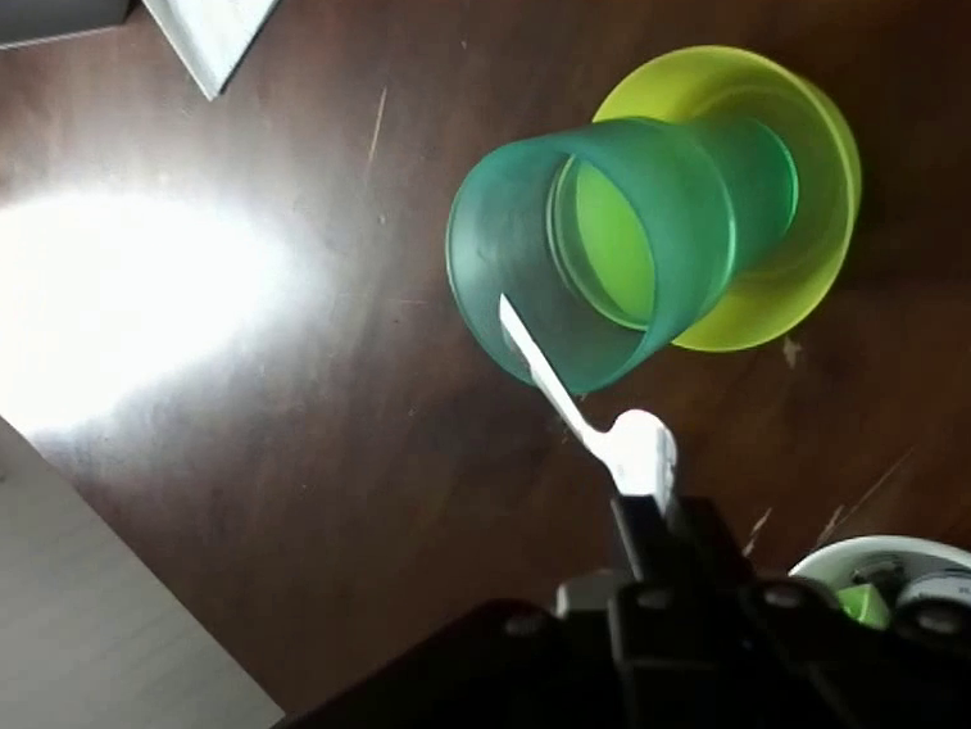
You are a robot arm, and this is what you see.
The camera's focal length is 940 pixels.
Reading the photo right to left like a line of Arabic text, do you come to the yellow-green bowl located at (x=703, y=80) before or after the photo's centre?
[A] after
[B] before
B
If this photo were printed across a two-page spread, which page would the yellow-green bowl located at (x=703, y=80) be on, right or left?
[A] right
[B] left
A
